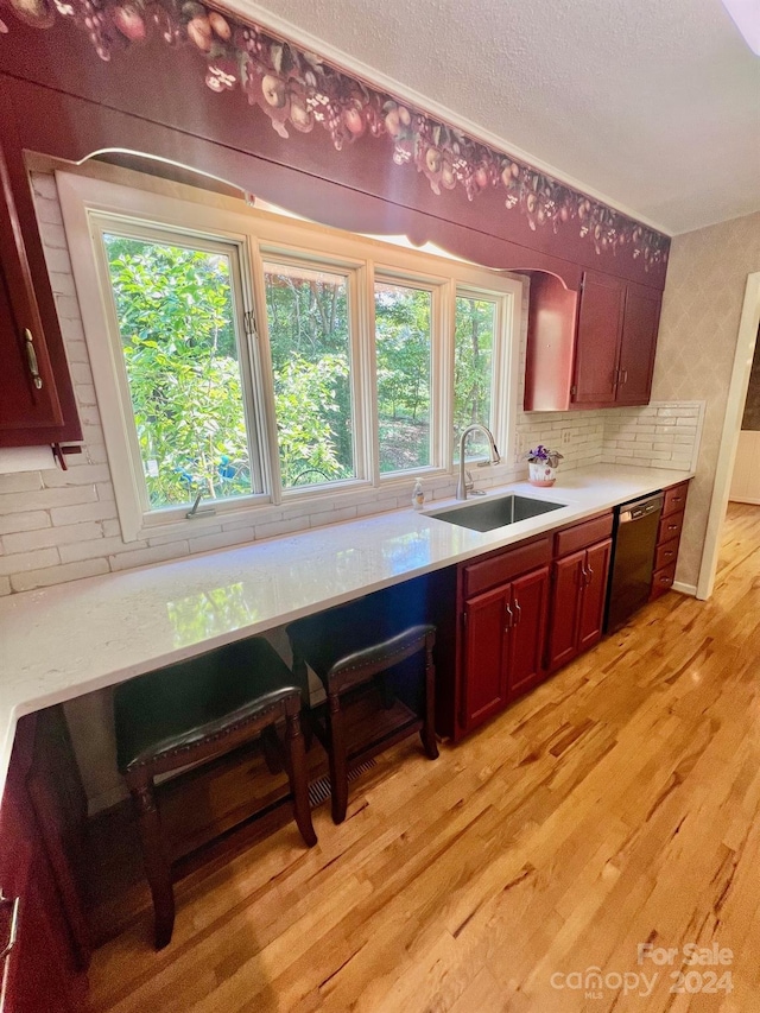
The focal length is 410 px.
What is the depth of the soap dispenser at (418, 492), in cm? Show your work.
Edges: (418, 479), (418, 509)
Physical size ~ 15.8 cm
Apparent size = 509 - 479 = 30 px
Distance from the camera = focal length * physical size / apparent size = 410 * 15.8 / 30 = 215.9 cm
